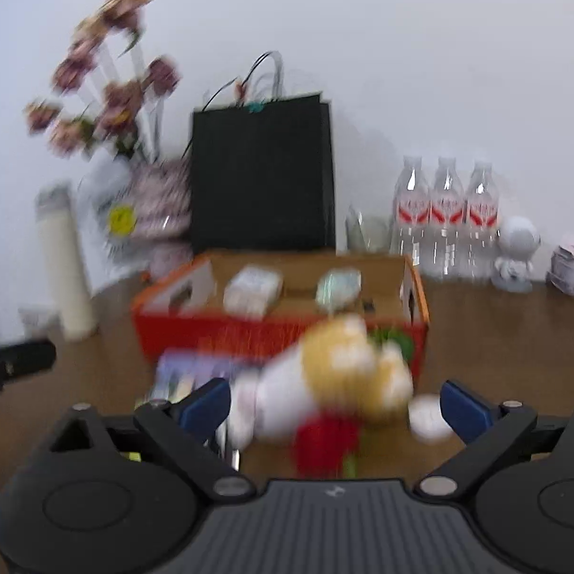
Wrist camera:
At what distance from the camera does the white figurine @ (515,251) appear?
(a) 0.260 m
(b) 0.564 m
(b) 0.564 m
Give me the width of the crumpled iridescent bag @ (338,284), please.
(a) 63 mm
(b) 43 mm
(a) 63 mm
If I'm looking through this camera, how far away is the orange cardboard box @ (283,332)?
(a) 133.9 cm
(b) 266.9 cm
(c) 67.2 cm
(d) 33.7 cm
(d) 33.7 cm
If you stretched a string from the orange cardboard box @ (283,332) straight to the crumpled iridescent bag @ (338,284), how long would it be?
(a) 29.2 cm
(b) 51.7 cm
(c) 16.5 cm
(c) 16.5 cm
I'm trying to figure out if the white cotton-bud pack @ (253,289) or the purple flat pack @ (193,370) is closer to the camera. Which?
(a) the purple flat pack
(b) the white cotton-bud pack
(a) the purple flat pack
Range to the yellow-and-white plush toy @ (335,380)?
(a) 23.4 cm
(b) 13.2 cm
(a) 23.4 cm
